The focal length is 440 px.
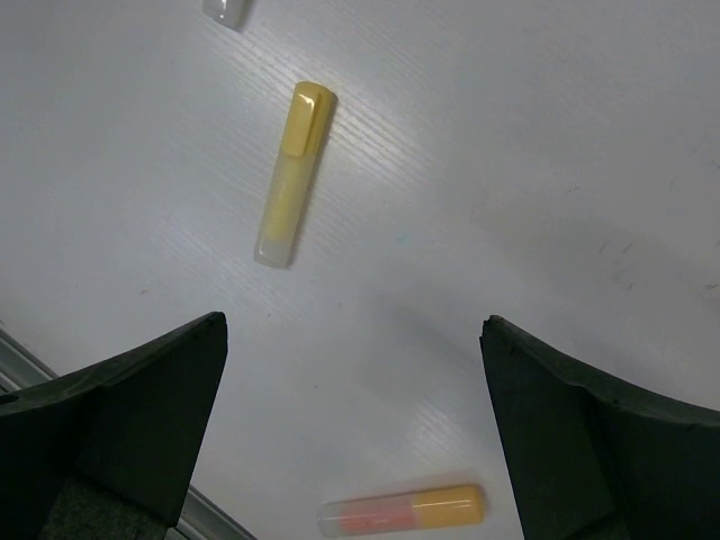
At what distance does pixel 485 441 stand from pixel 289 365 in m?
0.14

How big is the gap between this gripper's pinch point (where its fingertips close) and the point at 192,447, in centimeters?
6.0

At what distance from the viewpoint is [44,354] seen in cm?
35.3

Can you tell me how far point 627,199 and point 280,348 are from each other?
0.786 ft

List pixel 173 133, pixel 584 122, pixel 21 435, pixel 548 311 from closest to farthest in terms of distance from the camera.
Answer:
pixel 21 435 → pixel 584 122 → pixel 548 311 → pixel 173 133

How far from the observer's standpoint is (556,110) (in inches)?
9.98

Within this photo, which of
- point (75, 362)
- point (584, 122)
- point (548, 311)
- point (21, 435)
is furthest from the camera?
point (75, 362)

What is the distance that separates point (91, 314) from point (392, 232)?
0.795ft

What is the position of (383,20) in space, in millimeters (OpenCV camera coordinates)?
(8, -148, 263)

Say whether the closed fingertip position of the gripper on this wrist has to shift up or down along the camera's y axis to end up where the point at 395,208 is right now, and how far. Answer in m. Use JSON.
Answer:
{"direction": "up", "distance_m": 0.056}

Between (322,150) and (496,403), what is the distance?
20.2 centimetres

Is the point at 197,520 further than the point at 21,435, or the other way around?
the point at 197,520

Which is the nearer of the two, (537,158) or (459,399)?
(537,158)

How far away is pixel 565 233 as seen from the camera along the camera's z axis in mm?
263

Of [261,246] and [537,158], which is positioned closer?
[537,158]

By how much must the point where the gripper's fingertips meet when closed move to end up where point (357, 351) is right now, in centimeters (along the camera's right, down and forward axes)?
(-0.3, 3.9, 15.2)

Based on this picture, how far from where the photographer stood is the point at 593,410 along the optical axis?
0.07 m

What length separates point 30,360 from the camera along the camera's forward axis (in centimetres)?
35.7

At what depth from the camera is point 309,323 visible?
304 millimetres

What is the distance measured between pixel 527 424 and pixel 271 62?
0.26 m

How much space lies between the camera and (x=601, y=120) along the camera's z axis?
250 mm

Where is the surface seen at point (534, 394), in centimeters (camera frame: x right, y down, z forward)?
(3.8, 2.9, 10.0)

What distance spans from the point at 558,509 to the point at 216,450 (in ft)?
1.01

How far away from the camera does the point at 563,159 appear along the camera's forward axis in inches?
10.12

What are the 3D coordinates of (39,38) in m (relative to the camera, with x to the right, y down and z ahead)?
(-0.232, -0.160, 0.307)

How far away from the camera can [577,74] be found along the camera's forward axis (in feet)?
0.81

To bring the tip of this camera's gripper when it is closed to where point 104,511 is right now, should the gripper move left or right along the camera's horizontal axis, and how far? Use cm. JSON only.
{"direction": "left", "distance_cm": 4.4}
